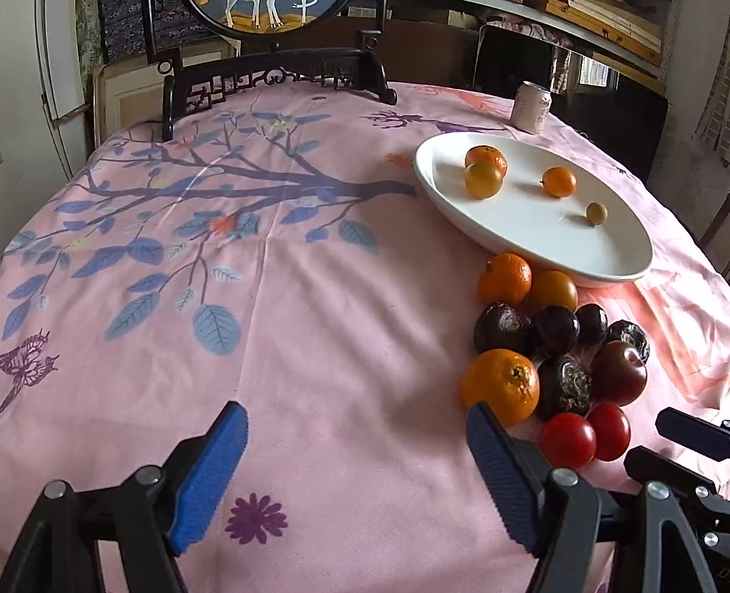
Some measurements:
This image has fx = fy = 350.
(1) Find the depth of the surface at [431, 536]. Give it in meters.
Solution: 0.125 m
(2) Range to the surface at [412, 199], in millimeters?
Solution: 309 mm
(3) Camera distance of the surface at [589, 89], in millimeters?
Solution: 1799 mm
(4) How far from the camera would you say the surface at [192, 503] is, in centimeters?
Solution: 6.5 cm
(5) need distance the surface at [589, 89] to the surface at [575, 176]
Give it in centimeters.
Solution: 236.0 cm
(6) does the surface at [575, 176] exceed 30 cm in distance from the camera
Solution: yes
